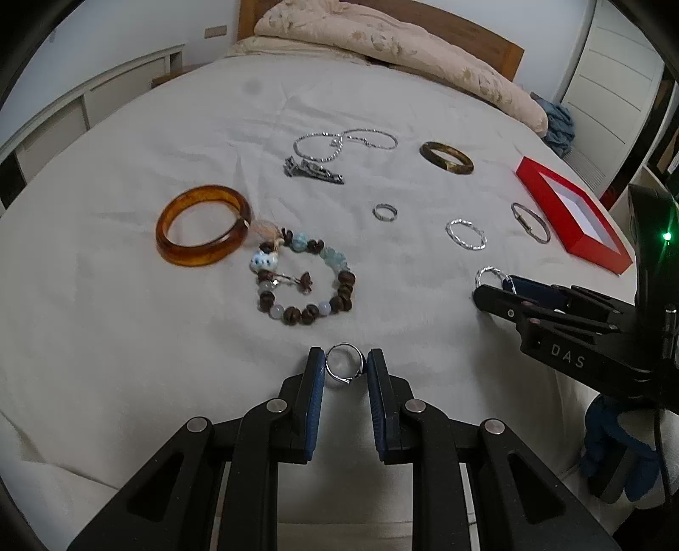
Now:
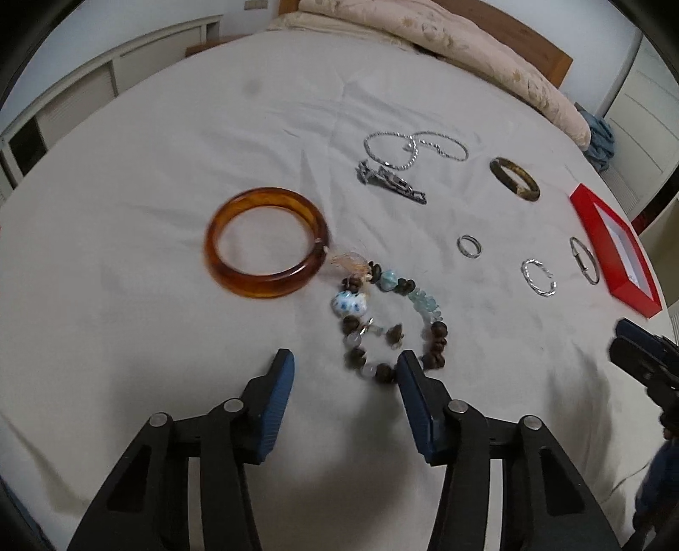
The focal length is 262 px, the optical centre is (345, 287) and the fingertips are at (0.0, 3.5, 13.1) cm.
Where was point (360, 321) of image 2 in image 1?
[271, 273]
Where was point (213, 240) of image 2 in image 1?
[163, 228]
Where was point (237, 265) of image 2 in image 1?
[179, 244]
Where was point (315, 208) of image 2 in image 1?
[241, 196]
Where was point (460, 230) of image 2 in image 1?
[376, 201]
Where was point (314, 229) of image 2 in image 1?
[239, 212]
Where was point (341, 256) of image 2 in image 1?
[256, 225]
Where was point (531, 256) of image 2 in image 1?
[457, 217]
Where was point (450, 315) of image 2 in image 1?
[360, 267]
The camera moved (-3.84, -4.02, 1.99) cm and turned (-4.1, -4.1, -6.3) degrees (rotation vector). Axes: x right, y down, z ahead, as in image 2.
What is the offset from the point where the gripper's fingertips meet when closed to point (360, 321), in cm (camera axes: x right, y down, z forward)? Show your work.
In image 1: (271, 273)
Lens distortion: small
Without the rotation = (271, 273) rotated by (4.1, 4.1, 6.3) degrees = (293, 248)
Parallax in y = 248 - 321 = -73 px
Pixels from centre = 248 - 287 = -39 px
Depth = (focal length * move down - pixels from centre * move ahead) / parallax = (262 * (-4.02) - (-39) * 1.99) / (-73) = (-1053.24 - (-77.61)) / (-73) = -975.63 / (-73) = 13.4 cm
Right of the camera = (x - centre x) * depth / focal length = (360 - 345) * 13.4 / 262 = 0.8 cm
Down from the camera = (y - centre y) * depth / focal length = (321 - 287) * 13.4 / 262 = 1.7 cm
From the fingertips = (right, down, depth) - fingertips = (0.8, 1.7, 13.4) - (0.0, 3.5, 13.1) = (0.8, -1.8, 0.3) cm
Between the fingers? maybe
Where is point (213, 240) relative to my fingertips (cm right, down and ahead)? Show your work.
In image 1: (163, 228)
Lens distortion: too large to triangulate
Depth ~ 13.7 cm
Right of the camera ~ -7.7 cm
Down from the camera ~ -2.8 cm
From the fingertips = (right, down, depth) - fingertips = (-7.7, -2.8, 13.7) - (0.0, 3.5, 13.1) = (-7.7, -6.3, 0.6) cm
Between the fingers? no
